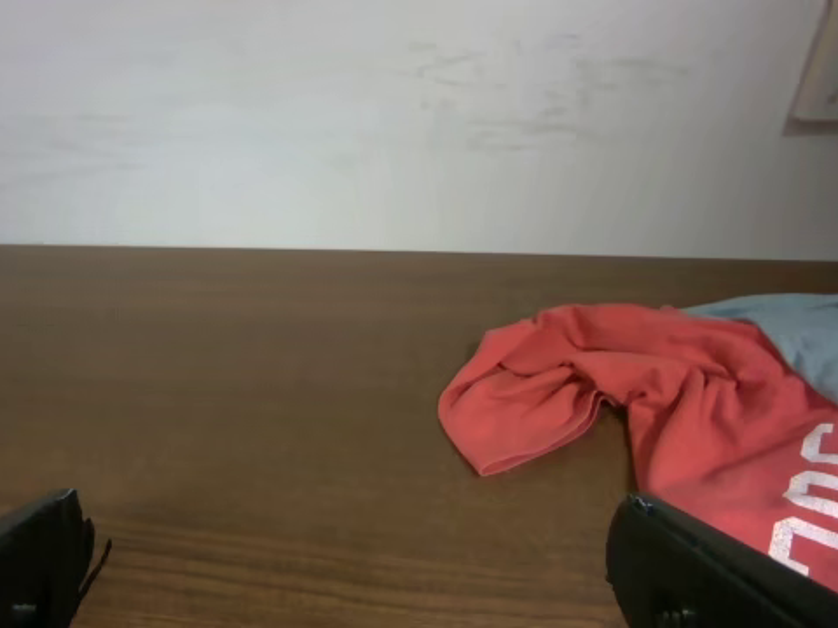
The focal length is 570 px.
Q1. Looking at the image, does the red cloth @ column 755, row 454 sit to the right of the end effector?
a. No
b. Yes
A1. b

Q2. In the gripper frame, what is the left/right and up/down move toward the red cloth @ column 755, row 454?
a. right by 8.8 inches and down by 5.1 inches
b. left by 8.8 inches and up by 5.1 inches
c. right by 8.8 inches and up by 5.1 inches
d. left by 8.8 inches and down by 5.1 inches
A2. a

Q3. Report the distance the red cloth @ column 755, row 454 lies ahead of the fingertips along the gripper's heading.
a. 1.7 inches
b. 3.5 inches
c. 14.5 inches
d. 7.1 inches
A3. d

